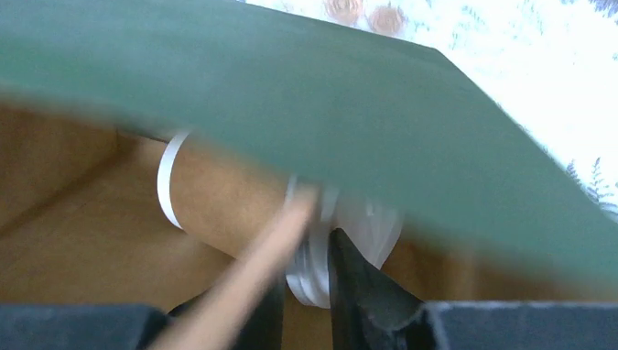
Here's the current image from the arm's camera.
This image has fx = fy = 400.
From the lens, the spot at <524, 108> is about 33 cm away.
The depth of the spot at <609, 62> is 33 cm.
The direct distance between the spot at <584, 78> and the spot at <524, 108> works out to 5 cm.
